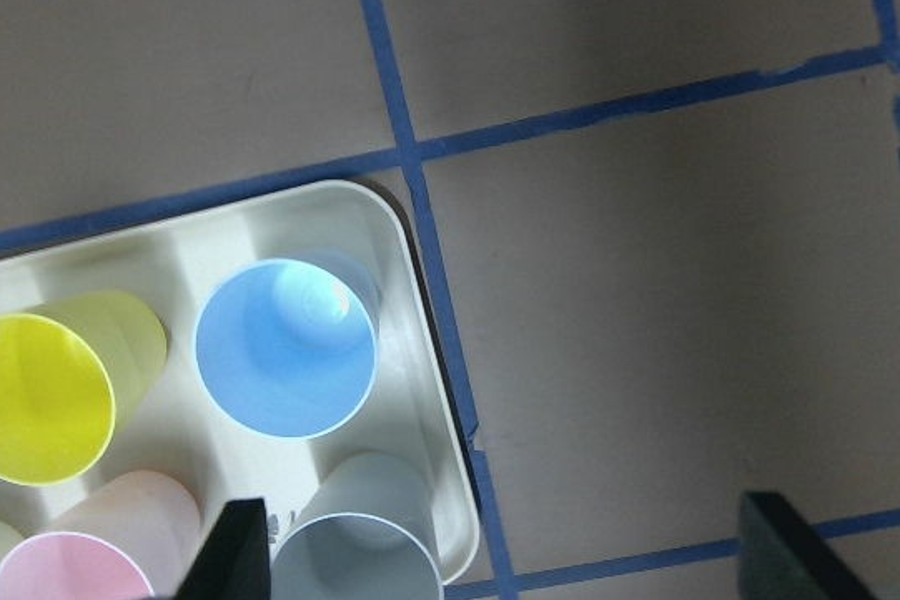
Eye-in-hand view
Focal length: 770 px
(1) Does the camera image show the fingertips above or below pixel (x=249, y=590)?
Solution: The fingertips appear above pixel (x=249, y=590) in the camera image.
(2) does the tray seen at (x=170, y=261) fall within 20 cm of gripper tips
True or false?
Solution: False
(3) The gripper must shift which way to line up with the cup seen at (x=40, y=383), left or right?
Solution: Confirmed: left.
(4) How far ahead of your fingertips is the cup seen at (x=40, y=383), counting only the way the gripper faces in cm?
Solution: 20.3 cm in the pointing direction.
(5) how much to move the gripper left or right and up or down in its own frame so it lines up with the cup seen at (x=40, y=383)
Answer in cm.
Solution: Shift 20.4 cm left and 3.6 cm down.
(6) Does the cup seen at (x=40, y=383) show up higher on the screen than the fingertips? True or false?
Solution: True.
